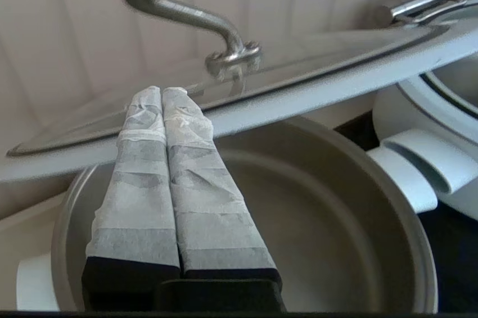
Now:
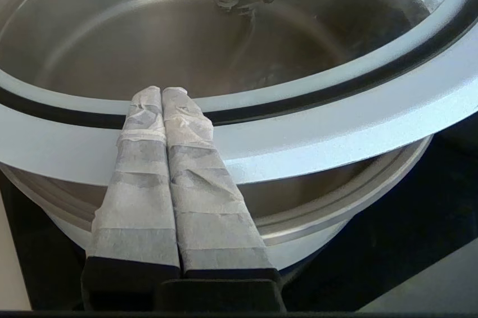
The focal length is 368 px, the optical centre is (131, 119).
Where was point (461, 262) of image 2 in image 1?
out of view
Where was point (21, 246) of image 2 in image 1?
out of view
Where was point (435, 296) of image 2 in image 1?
out of view
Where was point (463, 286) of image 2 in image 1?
out of view
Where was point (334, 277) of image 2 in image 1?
out of view
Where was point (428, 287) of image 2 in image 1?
out of view
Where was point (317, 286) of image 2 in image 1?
out of view
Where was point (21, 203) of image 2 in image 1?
out of view
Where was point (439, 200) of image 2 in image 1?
out of view
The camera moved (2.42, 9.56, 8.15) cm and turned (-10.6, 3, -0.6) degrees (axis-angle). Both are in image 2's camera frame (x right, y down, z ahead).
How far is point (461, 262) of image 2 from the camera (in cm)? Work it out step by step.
Same point in image 1: out of view, so can't triangulate
Depth by eye: about 26.1 cm
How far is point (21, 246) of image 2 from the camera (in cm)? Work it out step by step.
Same point in image 1: out of view, so can't triangulate
Depth by eye: about 30.8 cm
